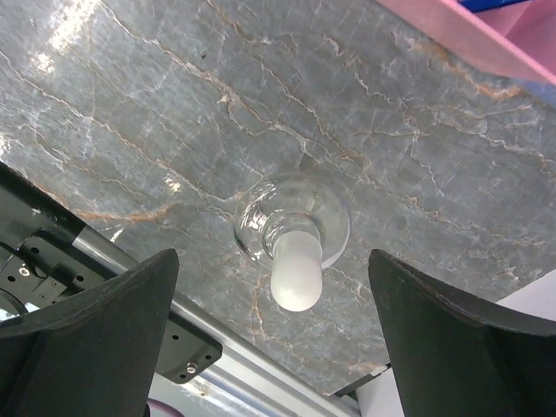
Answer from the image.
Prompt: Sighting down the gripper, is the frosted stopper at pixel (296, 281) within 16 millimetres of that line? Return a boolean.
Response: false

